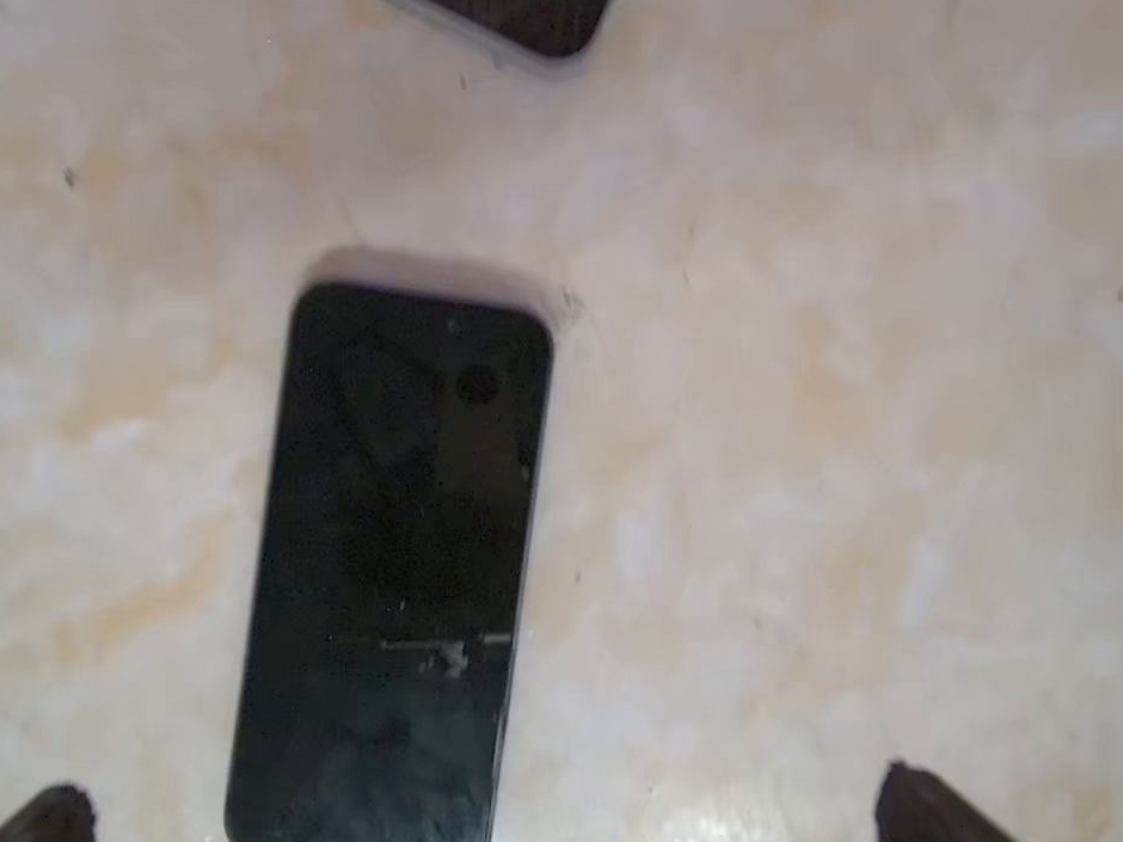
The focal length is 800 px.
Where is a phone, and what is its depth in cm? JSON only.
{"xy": [392, 583], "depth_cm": 21.7}
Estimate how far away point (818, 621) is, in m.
0.23
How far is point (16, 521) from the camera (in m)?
0.22
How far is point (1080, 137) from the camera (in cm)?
23.0
